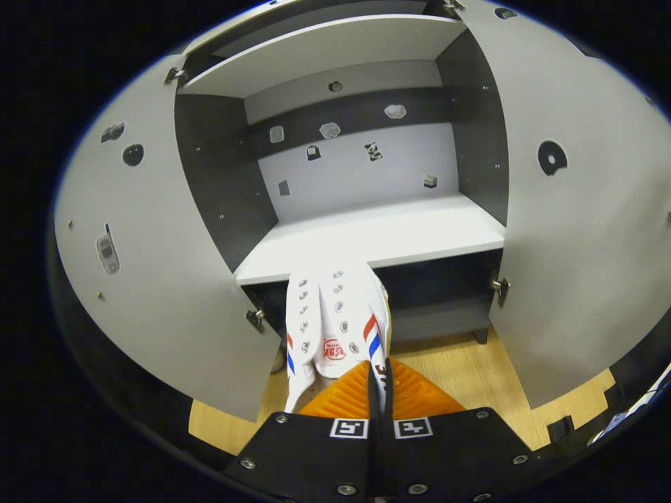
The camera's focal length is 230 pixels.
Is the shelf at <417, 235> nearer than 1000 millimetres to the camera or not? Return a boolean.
True
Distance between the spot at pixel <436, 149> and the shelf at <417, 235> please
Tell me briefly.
Approximately 366 millimetres.
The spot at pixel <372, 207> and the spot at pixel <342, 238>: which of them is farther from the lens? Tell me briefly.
That would be the spot at pixel <372, 207>.
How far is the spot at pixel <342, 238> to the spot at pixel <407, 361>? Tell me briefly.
Somewhere around 373 millimetres.
